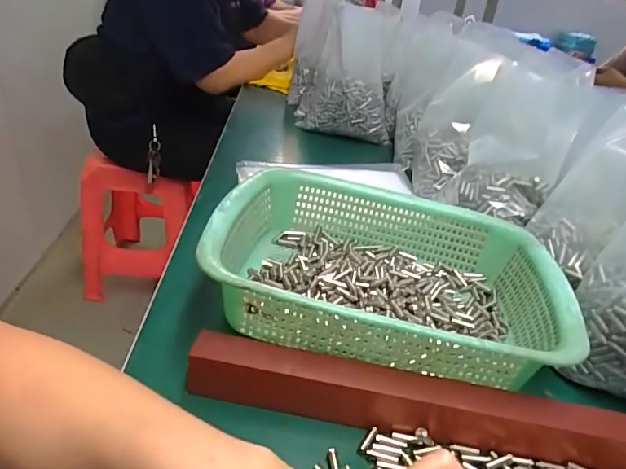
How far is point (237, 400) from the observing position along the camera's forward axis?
0.322m

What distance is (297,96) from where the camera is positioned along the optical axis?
101.6 centimetres

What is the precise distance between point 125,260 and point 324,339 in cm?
126.9

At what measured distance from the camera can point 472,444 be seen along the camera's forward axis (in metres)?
0.315

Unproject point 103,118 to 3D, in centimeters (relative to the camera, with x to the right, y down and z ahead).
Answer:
(-58.3, -32.4, 130.5)

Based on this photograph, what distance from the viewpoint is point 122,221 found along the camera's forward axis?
1.777 meters

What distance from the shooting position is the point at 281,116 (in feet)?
3.241

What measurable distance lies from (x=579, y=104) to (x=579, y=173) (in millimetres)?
93

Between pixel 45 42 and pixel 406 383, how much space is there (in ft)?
4.268

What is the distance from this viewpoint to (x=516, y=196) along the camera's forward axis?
0.521 meters

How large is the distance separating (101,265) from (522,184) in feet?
4.260

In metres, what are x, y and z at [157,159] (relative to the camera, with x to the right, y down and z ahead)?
(-0.411, -0.198, 1.237)

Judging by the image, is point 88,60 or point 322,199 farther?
point 88,60

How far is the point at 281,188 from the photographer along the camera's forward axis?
48.7cm

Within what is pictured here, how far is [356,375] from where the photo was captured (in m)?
0.313

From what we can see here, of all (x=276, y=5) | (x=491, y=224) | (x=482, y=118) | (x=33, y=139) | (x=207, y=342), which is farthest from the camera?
(x=276, y=5)

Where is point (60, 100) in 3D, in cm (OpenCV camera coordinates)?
(-67.3, -35.9, 125.8)

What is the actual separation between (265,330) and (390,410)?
107 millimetres

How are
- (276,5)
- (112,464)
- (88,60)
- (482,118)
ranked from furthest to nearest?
(276,5), (88,60), (482,118), (112,464)

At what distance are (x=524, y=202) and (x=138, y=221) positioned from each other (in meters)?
1.542

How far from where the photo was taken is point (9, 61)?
1.229 meters

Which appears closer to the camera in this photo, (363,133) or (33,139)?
(363,133)

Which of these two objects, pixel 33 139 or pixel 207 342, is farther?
pixel 33 139
